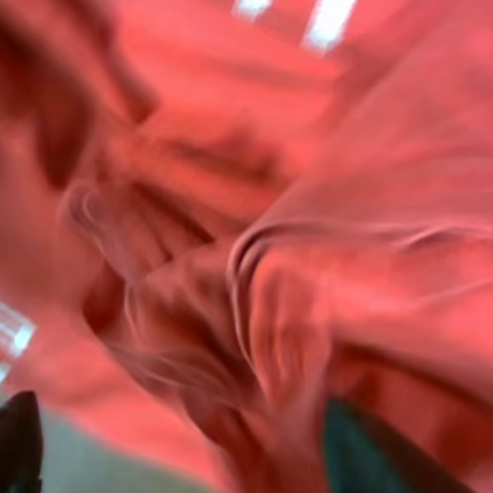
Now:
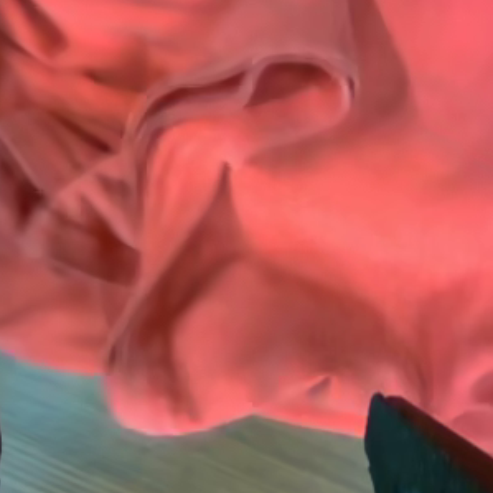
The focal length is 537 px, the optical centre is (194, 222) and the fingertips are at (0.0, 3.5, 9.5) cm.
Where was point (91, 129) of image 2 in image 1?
[185, 210]
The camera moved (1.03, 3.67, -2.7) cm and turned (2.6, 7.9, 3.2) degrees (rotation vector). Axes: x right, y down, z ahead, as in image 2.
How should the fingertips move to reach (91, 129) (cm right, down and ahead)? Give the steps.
Match in image 1: (185, 210)
Lens distortion: small
Corrected for the turn = (185, 210) rotated by (-2.6, -7.9, -3.2) degrees = (110, 237)
Parallax in y = 237 - 129 = 108 px
Pixels from centre = 237 - 222 = 15 px
Depth = (focal length * move down - pixels from centre * move ahead) / parallax = (537 * 3.67 - 15 * (-2.7)) / 108 = (1970.79 - (-40.5)) / 108 = 2011.29 / 108 = 18.6 cm
Right of the camera = (x - centre x) * depth / focal length = (91 - 194) * 18.6 / 537 = -3.6 cm
Down from the camera = (y - centre y) * depth / focal length = (129 - 222) * 18.6 / 537 = -3.2 cm
From the fingertips = (right, down, depth) - fingertips = (-3.6, -3.2, 18.6) - (0.0, 3.5, 9.5) = (-3.6, -6.7, 9.1) cm
Between the fingers? no
